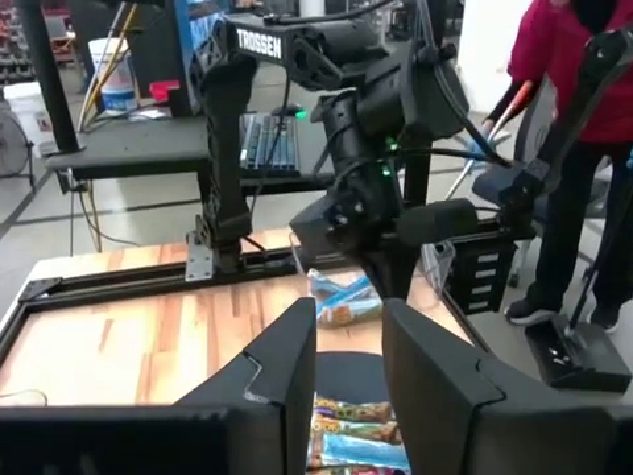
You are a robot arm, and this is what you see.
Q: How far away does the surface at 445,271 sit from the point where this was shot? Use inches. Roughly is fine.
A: 28
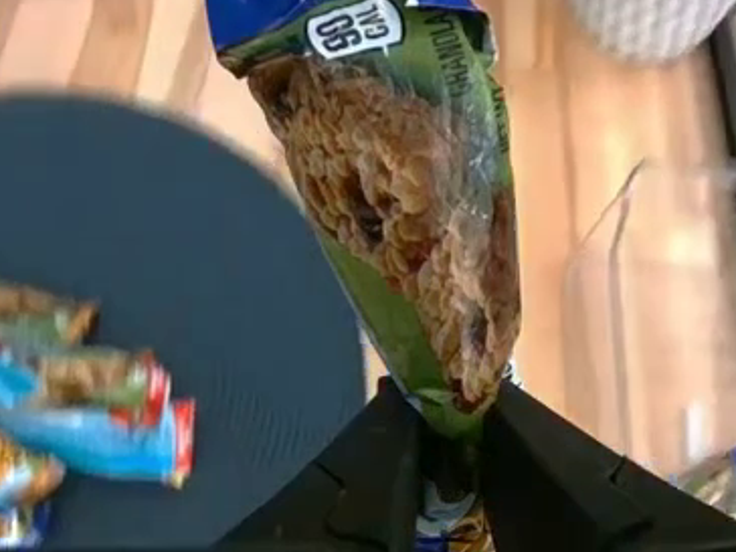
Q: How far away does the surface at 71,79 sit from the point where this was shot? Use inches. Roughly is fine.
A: 18
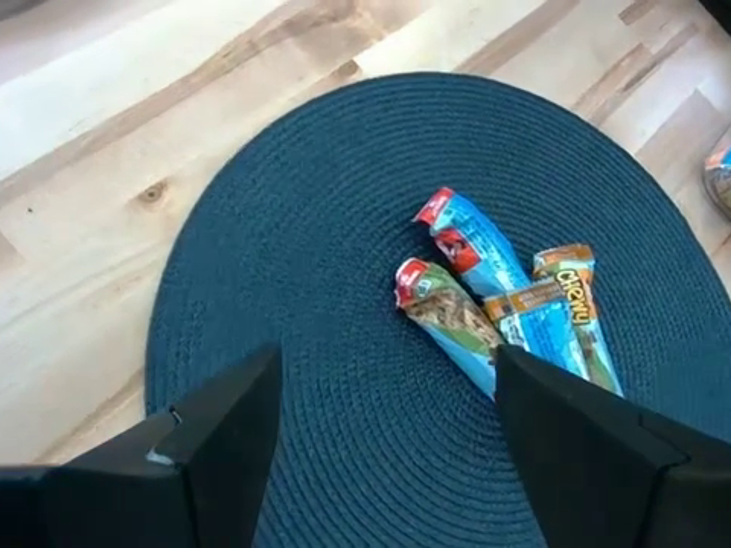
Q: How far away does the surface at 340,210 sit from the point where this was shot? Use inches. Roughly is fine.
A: 11
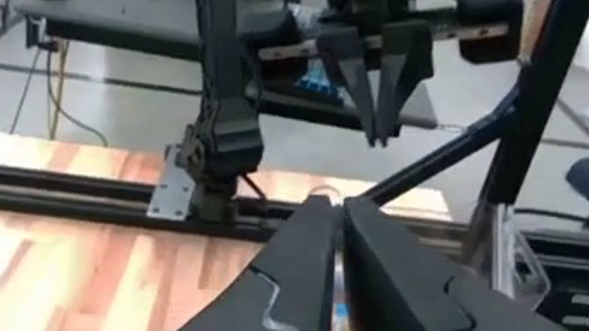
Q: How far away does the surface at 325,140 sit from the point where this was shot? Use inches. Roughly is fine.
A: 100
